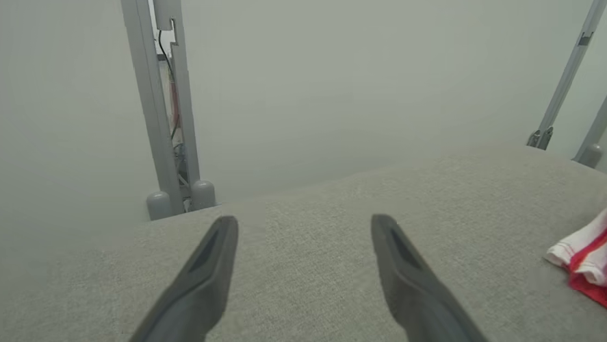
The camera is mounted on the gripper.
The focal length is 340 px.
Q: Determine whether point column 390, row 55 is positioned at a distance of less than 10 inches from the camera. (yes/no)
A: No.
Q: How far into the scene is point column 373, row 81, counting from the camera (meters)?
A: 0.678 meters.
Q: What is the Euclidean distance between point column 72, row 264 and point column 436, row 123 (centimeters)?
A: 76.8 centimeters.
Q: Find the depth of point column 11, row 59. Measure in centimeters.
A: 41.5 centimeters.
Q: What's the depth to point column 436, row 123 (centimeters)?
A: 81.0 centimeters.
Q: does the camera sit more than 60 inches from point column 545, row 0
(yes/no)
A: No.
